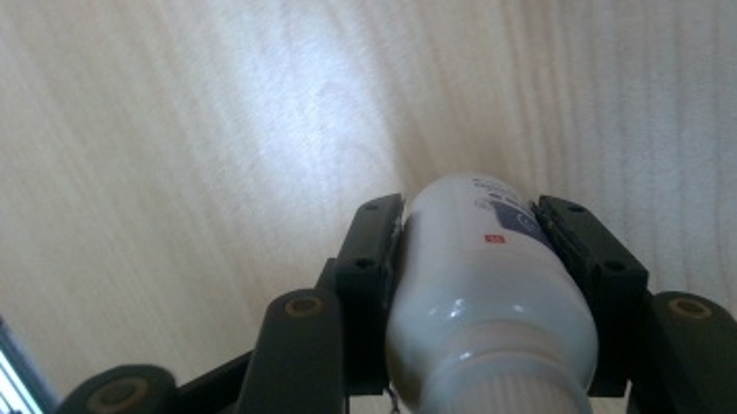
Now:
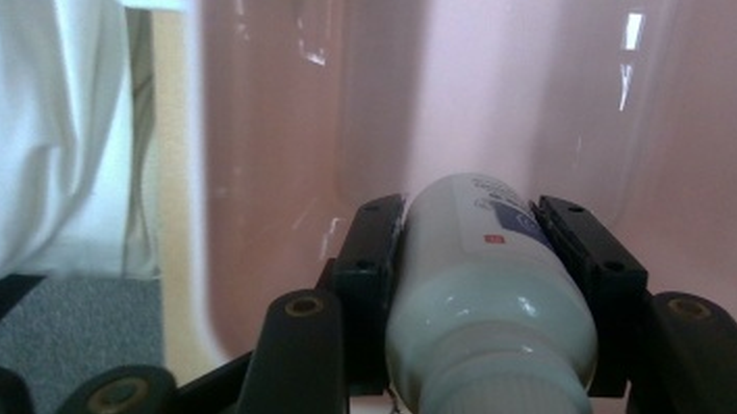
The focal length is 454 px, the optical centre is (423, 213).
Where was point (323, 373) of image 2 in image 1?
on the gripper
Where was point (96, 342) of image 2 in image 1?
hidden
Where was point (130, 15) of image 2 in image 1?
out of view
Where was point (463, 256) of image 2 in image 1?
moved
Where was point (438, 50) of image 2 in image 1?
out of view
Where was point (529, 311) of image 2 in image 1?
moved
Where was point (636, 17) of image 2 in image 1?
out of view
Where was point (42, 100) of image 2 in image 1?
out of view
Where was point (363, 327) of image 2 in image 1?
on the gripper
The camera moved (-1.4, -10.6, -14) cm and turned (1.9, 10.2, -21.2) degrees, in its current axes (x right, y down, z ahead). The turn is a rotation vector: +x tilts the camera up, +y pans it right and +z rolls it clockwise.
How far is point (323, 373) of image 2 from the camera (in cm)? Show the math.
In image 1: it moves with the camera, so can't triangulate
Estimated depth ~ 5.7 cm
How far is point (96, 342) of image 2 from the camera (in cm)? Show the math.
In image 1: hidden, so can't triangulate
Estimated depth ~ 96.4 cm
